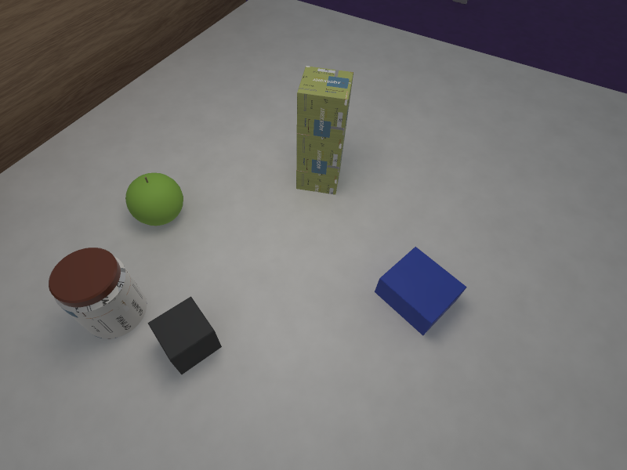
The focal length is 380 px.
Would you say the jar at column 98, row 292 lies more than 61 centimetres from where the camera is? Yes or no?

No.

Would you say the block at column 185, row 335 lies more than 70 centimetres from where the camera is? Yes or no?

No.

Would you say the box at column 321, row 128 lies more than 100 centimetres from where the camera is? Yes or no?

No.

